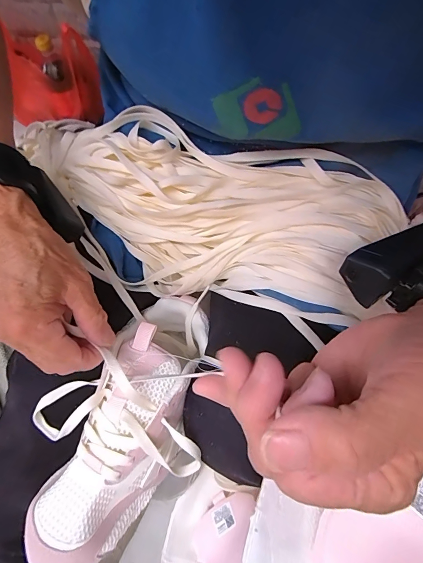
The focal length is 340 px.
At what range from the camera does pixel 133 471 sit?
0.863ft

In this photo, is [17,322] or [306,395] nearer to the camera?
[306,395]

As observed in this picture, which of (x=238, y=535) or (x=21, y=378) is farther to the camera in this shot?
(x=238, y=535)

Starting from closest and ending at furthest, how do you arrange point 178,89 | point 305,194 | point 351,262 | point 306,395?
1. point 306,395
2. point 351,262
3. point 178,89
4. point 305,194

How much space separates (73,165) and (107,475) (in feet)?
0.856

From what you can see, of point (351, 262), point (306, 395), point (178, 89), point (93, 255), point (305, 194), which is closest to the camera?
point (306, 395)

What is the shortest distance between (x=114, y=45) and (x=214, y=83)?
9.1cm

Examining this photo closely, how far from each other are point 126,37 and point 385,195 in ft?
0.777

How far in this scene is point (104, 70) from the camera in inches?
13.77

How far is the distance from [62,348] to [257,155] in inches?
8.68

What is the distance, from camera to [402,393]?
11.2cm

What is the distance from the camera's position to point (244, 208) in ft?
0.946

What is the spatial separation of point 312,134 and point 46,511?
341 millimetres

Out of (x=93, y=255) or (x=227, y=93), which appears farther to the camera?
(x=93, y=255)

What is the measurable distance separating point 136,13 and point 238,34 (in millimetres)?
72

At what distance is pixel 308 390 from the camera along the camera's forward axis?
0.128m

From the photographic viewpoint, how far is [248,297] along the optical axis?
0.286 meters

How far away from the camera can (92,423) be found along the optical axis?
27.0cm

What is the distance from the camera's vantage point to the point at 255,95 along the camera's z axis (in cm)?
22.5

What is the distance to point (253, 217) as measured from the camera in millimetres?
285

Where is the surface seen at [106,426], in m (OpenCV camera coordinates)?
(-0.081, 0.112, 0.263)

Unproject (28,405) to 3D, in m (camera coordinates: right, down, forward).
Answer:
(-0.157, 0.107, 0.291)

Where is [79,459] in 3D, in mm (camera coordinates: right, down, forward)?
(-102, 137, 262)
